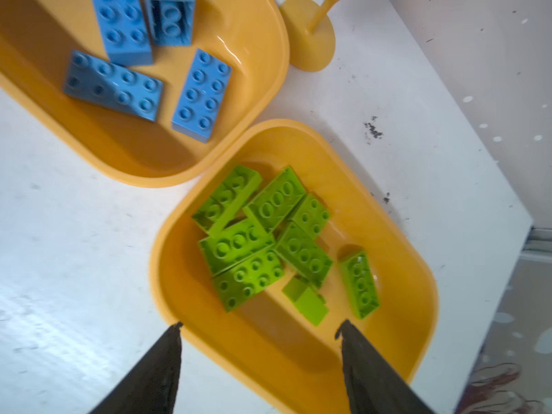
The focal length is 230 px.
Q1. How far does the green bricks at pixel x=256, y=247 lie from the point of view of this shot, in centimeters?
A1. The depth is 21.7 centimeters.

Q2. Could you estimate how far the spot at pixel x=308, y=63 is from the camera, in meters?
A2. Somewhere near 0.252 meters.

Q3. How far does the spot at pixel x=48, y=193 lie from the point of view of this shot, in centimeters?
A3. 16.7 centimeters.

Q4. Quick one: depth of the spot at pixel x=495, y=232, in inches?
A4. Roughly 15.0 inches from the viewpoint.

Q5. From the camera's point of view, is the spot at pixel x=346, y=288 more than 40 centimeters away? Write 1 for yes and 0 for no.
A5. 0

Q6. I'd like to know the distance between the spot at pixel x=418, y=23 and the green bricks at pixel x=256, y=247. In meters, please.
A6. Roughly 0.351 meters in a straight line.

